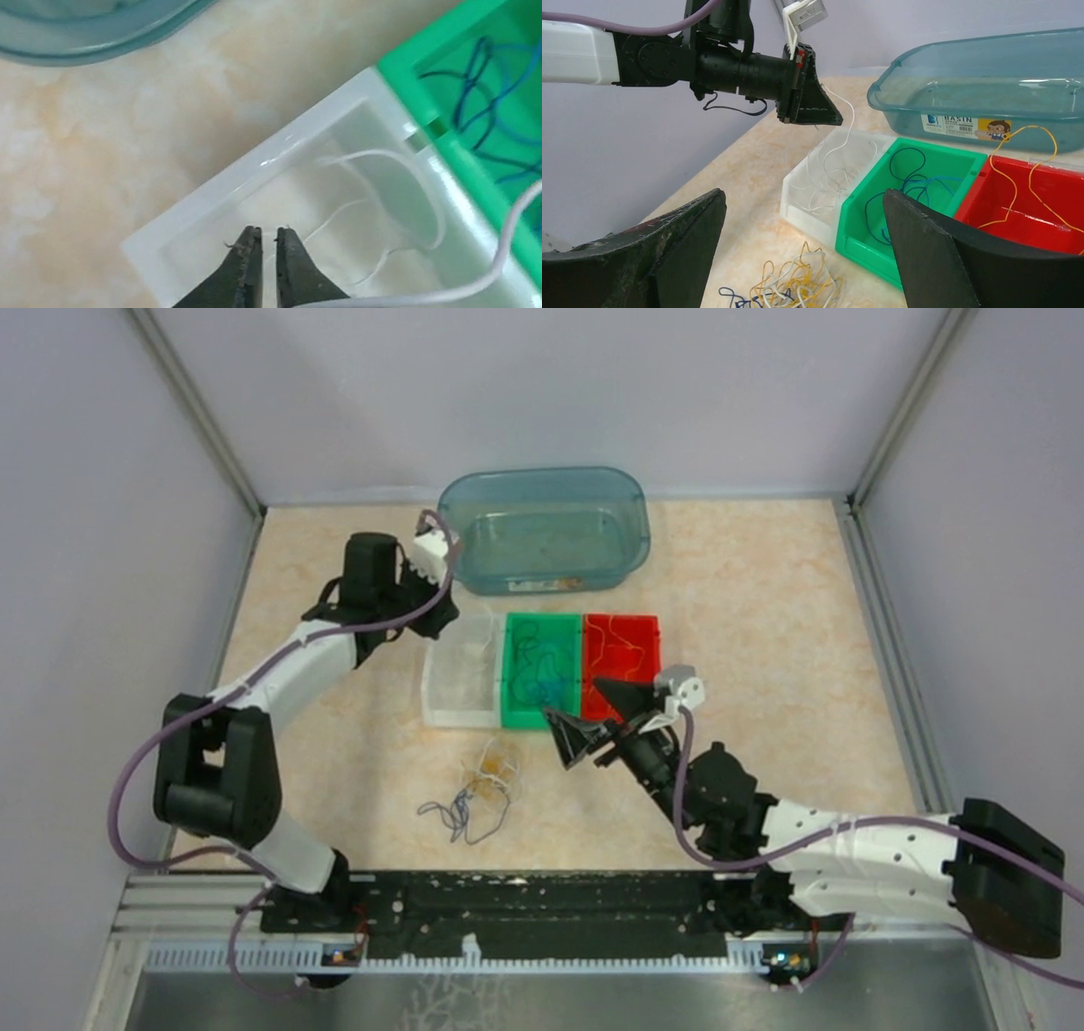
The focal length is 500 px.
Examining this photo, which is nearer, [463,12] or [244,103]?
[463,12]

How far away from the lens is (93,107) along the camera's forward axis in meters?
0.271

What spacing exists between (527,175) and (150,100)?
0.681 ft

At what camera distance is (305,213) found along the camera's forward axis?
26.4cm

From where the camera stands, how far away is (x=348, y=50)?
27.9cm

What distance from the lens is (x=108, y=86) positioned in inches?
10.74

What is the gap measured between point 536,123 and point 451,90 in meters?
0.058

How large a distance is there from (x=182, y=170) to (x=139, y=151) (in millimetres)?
25

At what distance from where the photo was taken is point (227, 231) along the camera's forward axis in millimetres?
260

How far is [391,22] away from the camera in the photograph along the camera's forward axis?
282 mm

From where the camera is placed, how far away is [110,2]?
0.278 metres

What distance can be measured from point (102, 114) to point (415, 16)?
7.13 inches

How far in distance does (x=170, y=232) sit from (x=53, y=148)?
4.62 inches

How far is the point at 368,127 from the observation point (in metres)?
0.198

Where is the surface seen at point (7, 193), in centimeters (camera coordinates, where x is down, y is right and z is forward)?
(2.1, -14.0, 26.3)

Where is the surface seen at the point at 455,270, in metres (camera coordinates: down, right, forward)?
(0.053, 0.083, 0.223)

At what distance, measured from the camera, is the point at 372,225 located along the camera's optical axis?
0.263 metres

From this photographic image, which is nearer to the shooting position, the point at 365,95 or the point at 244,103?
the point at 365,95

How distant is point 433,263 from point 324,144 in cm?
9.7

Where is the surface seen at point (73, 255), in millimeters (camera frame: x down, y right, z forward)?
(53, -104, 260)

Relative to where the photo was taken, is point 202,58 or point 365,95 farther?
point 202,58
